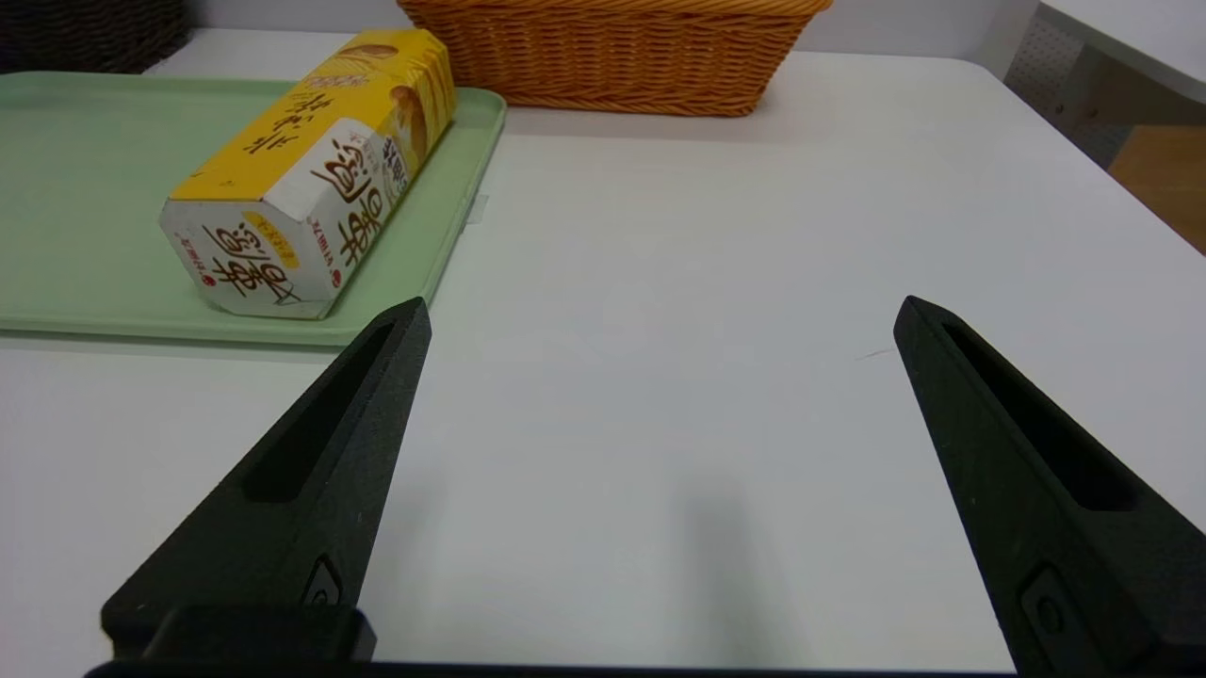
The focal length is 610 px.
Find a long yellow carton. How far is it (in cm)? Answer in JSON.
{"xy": [312, 165], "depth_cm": 25.5}
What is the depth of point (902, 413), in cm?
24.5
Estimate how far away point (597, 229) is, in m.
0.336
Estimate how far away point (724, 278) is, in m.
0.307
